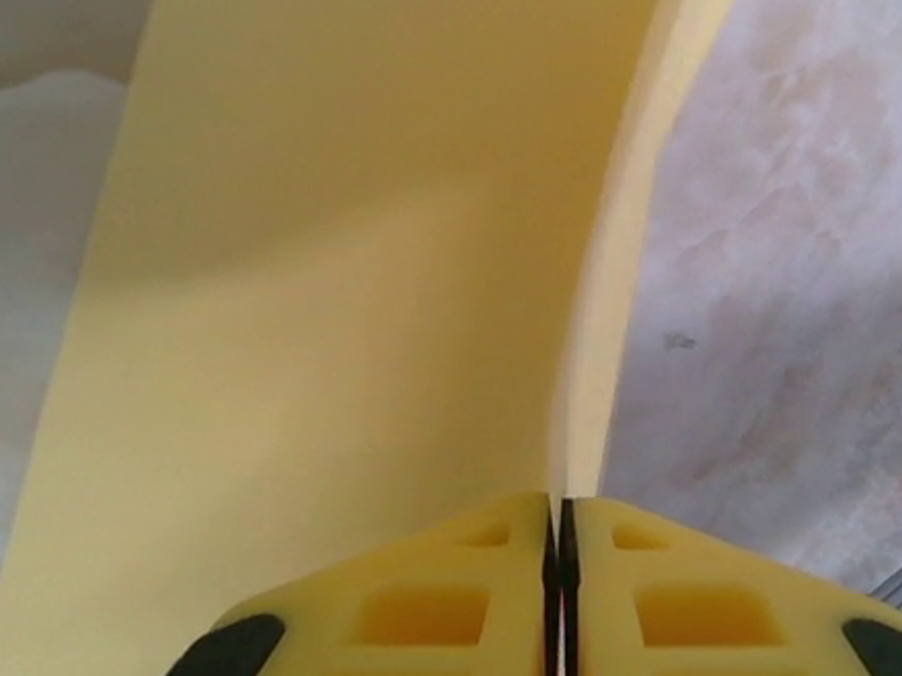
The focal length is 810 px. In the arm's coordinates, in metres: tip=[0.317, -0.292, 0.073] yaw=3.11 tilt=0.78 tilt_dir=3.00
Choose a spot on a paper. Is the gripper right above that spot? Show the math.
Paper: pixel (366, 151)
Spot straight below the gripper: (313, 323)
Offset right in the picture ≈ 0.013 m
Offset up in the picture ≈ 0.026 m
Picture right, in the arm's axes = (cos(yaw), sin(yaw)) = (cos(3.11), sin(3.11)) = (-1.000, 0.032)
Picture up, in the arm's axes = (-sin(yaw), cos(yaw)) = (-0.032, -1.000)
Move = offset right × picture right + offset up × picture up = 0.013 × (-1.000, 0.032) + 0.026 × (-0.032, -1.000) = (-0.014, -0.026) m
New position = tip + move = (0.317, -0.292) + (-0.014, -0.026) = (0.303, -0.318) m
Length of the move = √((-0.014)² + (-0.026)²) = 0.030 m
Lined up (within 0.02 m)? 0.030 ≥ 0.02, so no
